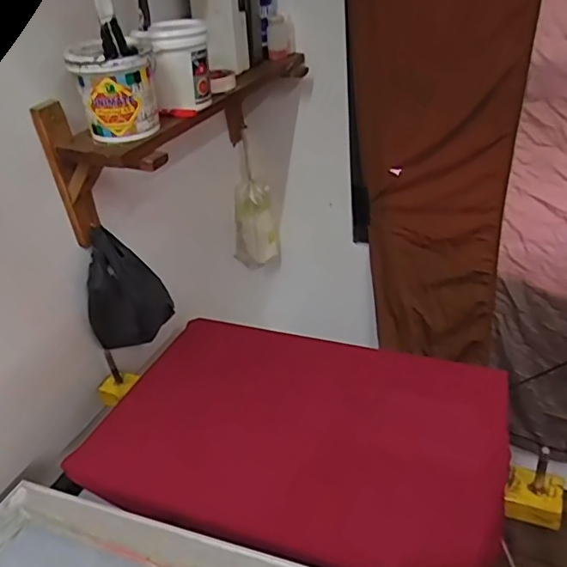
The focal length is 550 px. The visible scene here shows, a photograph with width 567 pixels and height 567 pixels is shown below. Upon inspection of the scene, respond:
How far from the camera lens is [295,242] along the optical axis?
1591mm

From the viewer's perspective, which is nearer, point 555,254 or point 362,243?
point 555,254

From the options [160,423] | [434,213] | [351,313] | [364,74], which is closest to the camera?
[160,423]

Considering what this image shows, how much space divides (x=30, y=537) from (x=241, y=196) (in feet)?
3.024

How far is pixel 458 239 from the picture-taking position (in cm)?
132.3

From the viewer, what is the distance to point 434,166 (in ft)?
4.152

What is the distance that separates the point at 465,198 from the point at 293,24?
1.758ft

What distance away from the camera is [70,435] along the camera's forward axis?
1.078 m

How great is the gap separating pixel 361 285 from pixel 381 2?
788mm

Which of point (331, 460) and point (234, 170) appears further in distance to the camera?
point (234, 170)

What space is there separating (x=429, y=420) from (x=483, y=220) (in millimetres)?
566

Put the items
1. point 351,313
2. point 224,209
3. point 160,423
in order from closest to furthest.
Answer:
point 160,423 → point 224,209 → point 351,313

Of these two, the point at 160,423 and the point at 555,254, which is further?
the point at 555,254

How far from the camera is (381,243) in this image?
56.32 inches

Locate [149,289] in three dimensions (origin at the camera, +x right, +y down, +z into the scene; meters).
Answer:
(-0.256, 0.011, 1.042)

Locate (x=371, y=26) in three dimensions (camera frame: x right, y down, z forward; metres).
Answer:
(0.171, -0.501, 1.064)

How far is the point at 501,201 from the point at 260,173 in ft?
1.950

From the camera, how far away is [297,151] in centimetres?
139.1

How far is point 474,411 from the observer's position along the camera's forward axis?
0.836 metres

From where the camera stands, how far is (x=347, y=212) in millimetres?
1427

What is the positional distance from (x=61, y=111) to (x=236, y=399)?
1.893ft

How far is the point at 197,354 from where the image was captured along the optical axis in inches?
40.96

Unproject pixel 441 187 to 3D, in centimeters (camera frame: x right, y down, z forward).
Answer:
(36.3, -22.0, 125.9)
